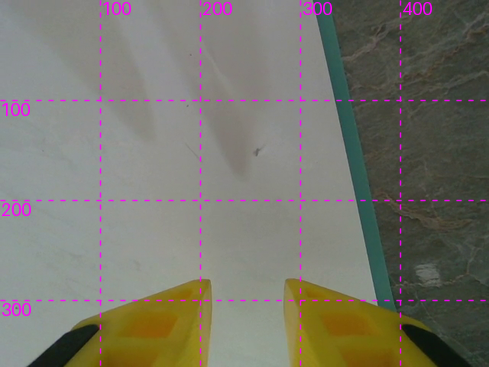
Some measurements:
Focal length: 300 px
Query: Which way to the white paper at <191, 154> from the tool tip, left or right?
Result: Left
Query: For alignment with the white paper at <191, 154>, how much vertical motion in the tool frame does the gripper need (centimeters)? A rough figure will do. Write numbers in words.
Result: Four centimetres up
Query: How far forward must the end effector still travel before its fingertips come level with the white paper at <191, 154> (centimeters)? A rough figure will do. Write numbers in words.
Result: Three centimetres
